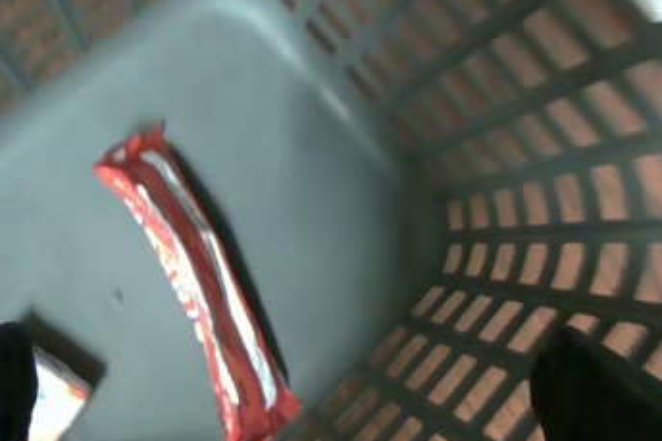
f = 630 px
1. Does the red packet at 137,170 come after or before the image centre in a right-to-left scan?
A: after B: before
A: after
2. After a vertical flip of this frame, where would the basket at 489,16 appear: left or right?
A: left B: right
B: right
